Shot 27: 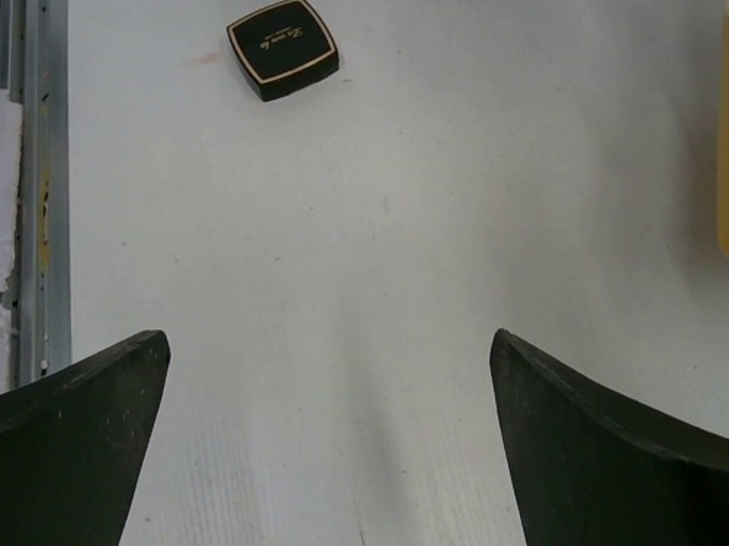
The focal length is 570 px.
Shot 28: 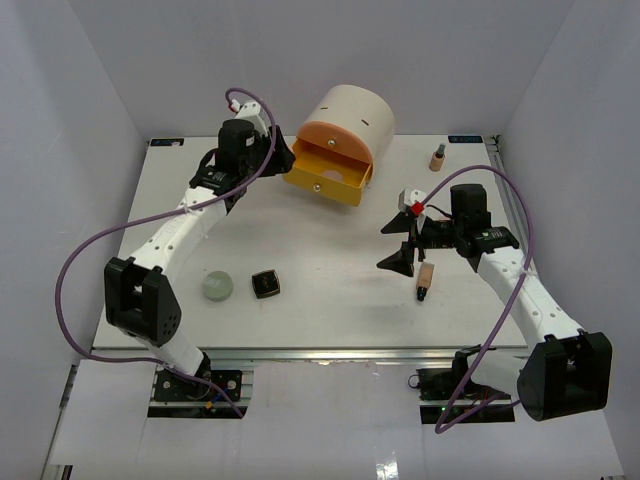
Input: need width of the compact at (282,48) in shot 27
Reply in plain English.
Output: Maybe 6.6 centimeters.
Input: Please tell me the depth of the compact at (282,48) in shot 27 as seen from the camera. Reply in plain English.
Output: About 39.7 centimeters.
